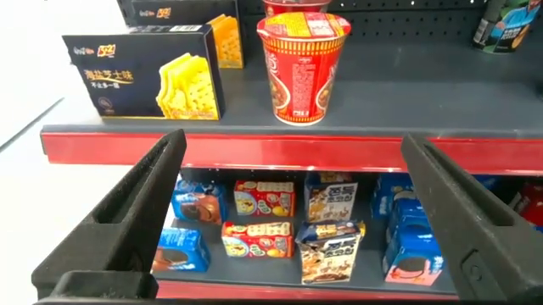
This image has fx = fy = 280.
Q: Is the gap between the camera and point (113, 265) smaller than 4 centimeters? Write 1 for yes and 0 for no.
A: 0
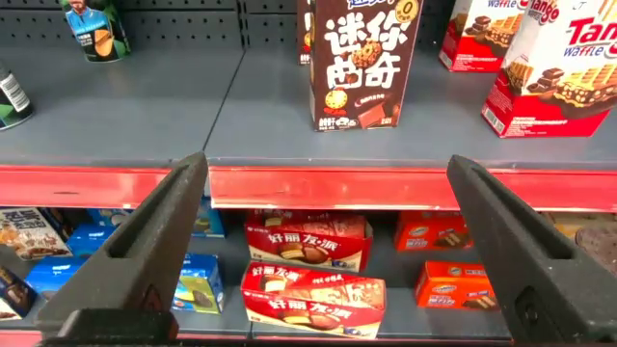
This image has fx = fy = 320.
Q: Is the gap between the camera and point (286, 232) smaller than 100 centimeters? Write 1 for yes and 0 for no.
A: 1
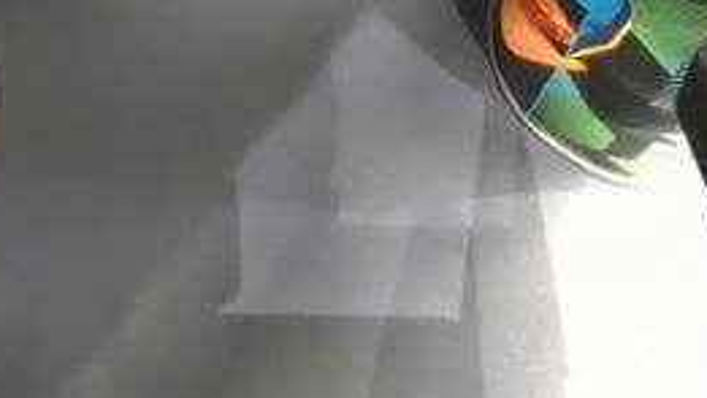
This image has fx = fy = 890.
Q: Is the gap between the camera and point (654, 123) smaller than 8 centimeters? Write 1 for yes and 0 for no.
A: 0
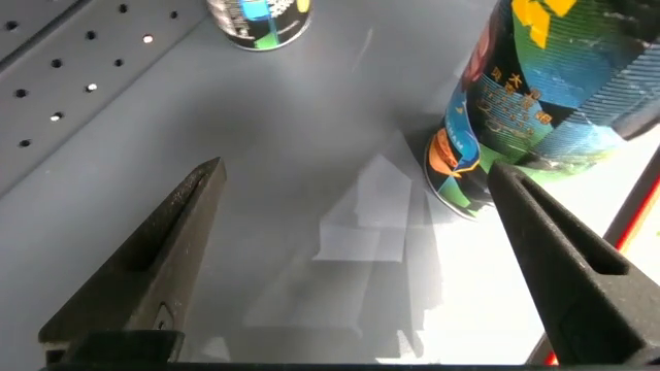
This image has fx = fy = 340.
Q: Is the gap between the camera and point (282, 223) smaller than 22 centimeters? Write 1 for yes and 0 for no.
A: 1
